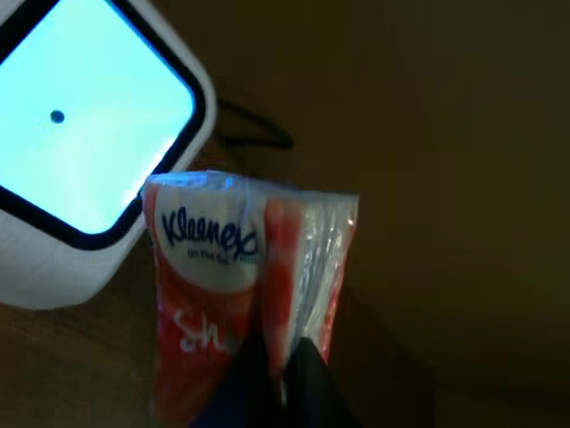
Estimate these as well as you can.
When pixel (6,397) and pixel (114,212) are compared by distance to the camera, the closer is pixel (114,212).
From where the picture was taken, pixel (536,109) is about 20.8 cm away.
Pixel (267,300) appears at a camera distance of 8.7 cm.
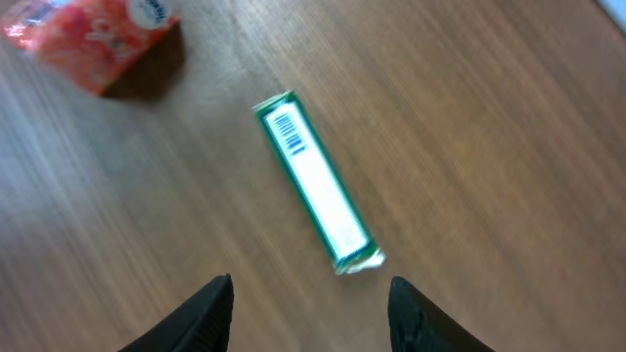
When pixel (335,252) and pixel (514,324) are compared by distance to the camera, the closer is pixel (335,252).
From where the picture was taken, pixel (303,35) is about 20.7 cm away.
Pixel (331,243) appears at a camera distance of 15.9 cm.
